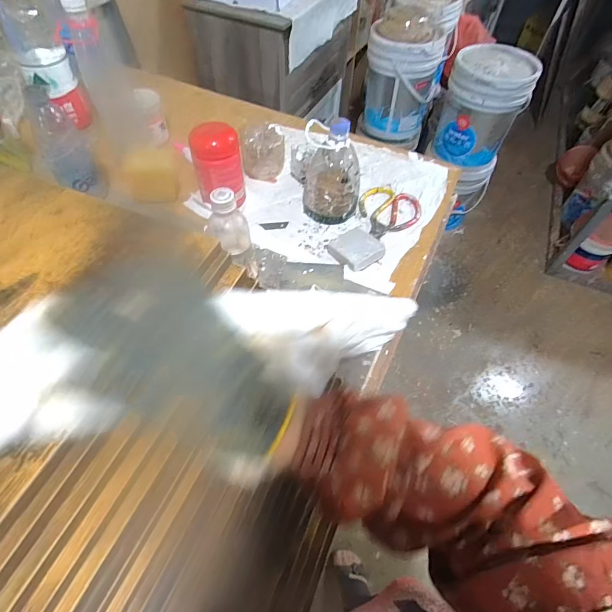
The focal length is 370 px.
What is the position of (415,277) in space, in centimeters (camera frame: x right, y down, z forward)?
(18.7, -4.9, 62.7)

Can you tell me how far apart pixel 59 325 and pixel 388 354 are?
0.437 m

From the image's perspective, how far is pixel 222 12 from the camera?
123.0 centimetres

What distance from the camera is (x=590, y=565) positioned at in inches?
7.16

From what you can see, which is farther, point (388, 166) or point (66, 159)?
point (388, 166)

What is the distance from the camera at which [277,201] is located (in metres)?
0.720

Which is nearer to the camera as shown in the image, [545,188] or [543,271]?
[543,271]

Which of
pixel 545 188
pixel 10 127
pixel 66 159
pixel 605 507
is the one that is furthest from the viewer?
pixel 545 188

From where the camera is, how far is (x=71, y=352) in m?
0.214

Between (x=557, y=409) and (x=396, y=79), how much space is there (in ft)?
4.632

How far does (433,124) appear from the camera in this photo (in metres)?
1.884

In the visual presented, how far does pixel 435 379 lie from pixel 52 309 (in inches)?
54.68

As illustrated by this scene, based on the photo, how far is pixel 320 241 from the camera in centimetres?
65.8

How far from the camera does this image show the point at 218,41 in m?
1.286

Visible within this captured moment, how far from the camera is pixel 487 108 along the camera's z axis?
4.510ft

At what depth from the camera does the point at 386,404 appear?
249mm

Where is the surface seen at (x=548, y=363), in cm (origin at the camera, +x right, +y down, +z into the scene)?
(95.2, 22.4, 144.4)

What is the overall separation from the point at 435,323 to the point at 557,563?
4.761ft

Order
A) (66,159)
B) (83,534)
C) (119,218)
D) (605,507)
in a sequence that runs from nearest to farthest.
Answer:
(83,534)
(119,218)
(66,159)
(605,507)

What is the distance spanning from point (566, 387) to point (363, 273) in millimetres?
1230

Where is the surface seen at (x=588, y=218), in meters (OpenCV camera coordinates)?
(1.232, -0.383, 1.608)

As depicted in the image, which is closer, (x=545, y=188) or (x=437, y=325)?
(x=437, y=325)

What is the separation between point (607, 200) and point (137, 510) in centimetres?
188.4
